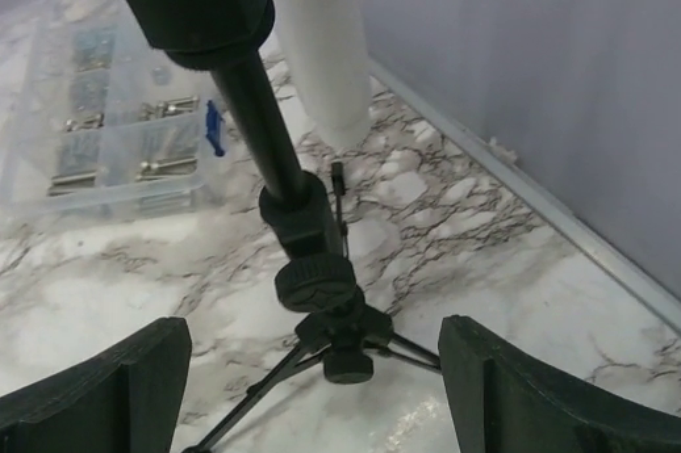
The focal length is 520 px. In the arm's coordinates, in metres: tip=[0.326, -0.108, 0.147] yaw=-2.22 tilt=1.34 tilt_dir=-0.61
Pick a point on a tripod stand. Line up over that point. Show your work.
Tripod stand: pixel (305, 227)
Where the gripper would land: (367, 416)
Error right in the picture ≈ 0.003 m
Error up in the picture ≈ 0.021 m
Picture right, in the arm's axes = (cos(yaw), sin(yaw)) = (cos(-2.22), sin(-2.22)) = (-0.605, -0.797)
Picture up, in the arm's axes = (-sin(yaw), cos(yaw)) = (0.797, -0.605)
Move = error right × picture right + error up × picture up = 0.003 × (-0.605, -0.797) + 0.021 × (0.797, -0.605) = (0.015, -0.015) m
New position = tip + move = (0.326, -0.108) + (0.015, -0.015) = (0.341, -0.123) m
Distance to move = √(0.015² + (-0.015)²) = 0.021 m
Lined up already (within 0.02 m)? 0.021 ≥ 0.02, so no
